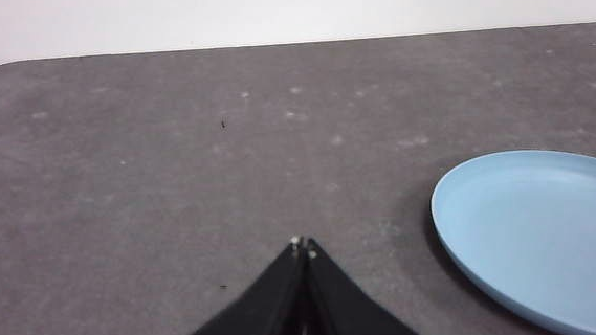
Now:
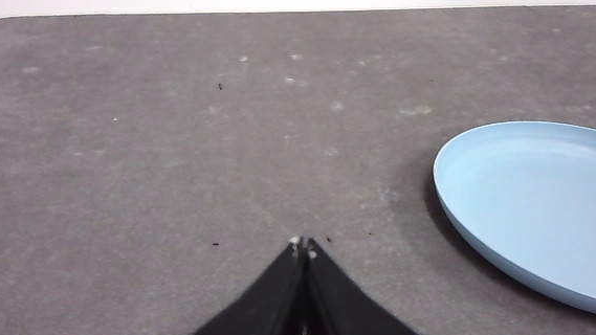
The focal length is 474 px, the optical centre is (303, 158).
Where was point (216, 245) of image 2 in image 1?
[223, 287]
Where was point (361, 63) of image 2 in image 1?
[359, 94]
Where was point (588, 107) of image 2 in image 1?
[582, 130]
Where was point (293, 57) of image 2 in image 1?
[293, 90]
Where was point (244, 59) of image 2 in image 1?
[245, 94]
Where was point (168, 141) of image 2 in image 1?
[174, 183]
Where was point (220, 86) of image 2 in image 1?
[223, 124]
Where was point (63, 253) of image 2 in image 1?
[77, 302]
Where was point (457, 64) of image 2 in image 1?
[452, 91]
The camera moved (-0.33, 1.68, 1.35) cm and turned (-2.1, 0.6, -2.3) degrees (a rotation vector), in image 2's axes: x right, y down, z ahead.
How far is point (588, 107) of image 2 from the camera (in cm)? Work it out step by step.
Match in image 1: (582, 130)
Lens distortion: small
With the camera's turn undone = (582, 130) rotated by (2.1, -0.6, 2.3) degrees = (577, 124)
Disparity in y = 124 - 107 = 17 px
Pixels from centre = 124 - 158 = -34 px
Depth = (focal length * move down - pixels from centre * move ahead) / disparity = (474 * 1.68 - (-34) * 1.35) / 17 = (796.32 - (-45.9)) / 17 = 842.22 / 17 = 49.5 cm
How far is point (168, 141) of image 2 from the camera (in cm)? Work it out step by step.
Match in image 1: (174, 183)
Lens distortion: small
With the camera's turn undone = (174, 183) rotated by (2.1, -0.6, 2.3) degrees = (168, 160)
Disparity in y = 160 - 141 = 19 px
Pixels from centre = 160 - 158 = 2 px
Depth = (focal length * move down - pixels from centre * move ahead) / disparity = (474 * 1.68 - 2 * 1.35) / 19 = (796.32 - 2.7) / 19 = 793.62 / 19 = 41.8 cm
